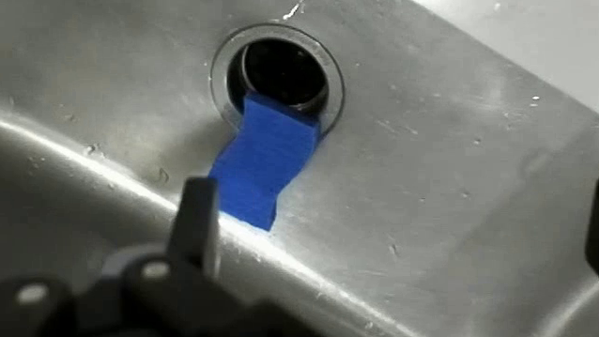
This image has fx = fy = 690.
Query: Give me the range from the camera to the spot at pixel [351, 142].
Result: Approximately 60.7 centimeters.
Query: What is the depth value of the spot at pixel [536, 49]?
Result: Approximately 27.8 centimeters.
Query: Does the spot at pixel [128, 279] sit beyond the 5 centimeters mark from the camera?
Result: Yes.
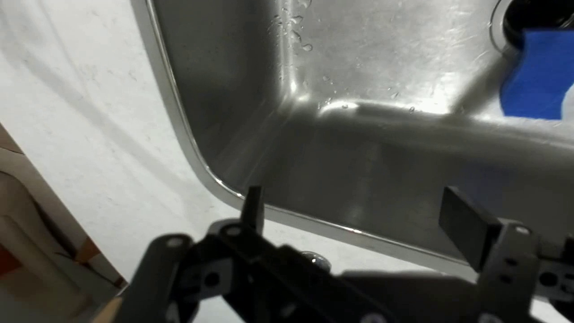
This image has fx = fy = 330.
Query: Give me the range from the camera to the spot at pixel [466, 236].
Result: Approximately 13.7 centimeters.
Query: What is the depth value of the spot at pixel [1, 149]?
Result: Approximately 331.4 centimeters.
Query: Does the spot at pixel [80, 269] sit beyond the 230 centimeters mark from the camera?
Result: Yes.
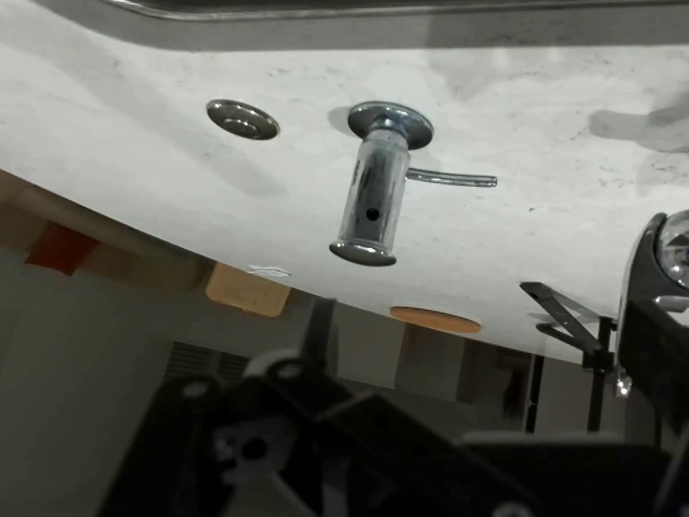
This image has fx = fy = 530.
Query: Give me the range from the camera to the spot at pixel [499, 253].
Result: Approximately 52.3 centimeters.
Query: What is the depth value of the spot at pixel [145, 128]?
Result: Approximately 40.4 centimeters.
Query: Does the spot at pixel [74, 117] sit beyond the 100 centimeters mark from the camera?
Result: No.
